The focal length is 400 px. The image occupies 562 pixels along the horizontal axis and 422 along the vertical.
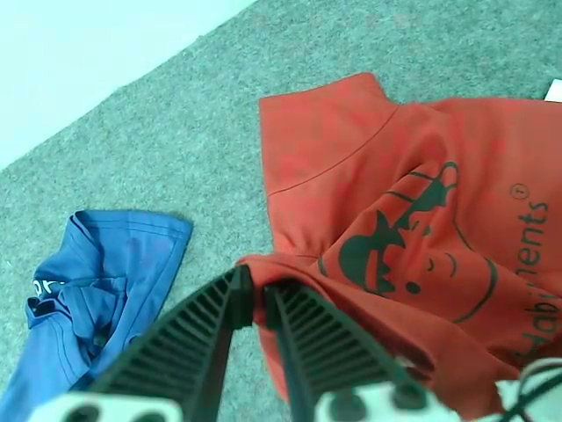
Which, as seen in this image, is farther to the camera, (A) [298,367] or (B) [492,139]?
(B) [492,139]

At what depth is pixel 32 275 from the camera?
1.299ft

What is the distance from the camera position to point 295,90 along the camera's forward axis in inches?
14.41

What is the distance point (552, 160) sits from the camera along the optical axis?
278 mm

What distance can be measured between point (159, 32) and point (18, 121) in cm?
17.6

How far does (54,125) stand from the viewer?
43.5 cm

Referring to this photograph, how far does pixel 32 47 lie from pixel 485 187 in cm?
40.0

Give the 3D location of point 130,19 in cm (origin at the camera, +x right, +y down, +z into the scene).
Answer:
(-14.0, -18.1, 37.5)

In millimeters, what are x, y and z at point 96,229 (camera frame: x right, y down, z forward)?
(-175, 17, 380)

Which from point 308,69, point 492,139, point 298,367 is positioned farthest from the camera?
point 308,69

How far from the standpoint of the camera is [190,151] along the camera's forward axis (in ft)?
1.252

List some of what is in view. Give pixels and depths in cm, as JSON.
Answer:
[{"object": "red shirt", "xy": [395, 194], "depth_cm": 29.0}, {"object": "blue shirt", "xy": [97, 281], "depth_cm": 35.6}]

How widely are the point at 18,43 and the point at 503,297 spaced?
17.03 inches

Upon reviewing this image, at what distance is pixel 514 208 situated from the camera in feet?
0.902

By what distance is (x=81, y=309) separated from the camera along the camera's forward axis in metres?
0.324

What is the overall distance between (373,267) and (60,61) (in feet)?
1.142

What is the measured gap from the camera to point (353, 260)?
0.265 m

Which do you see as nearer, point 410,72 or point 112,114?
point 410,72
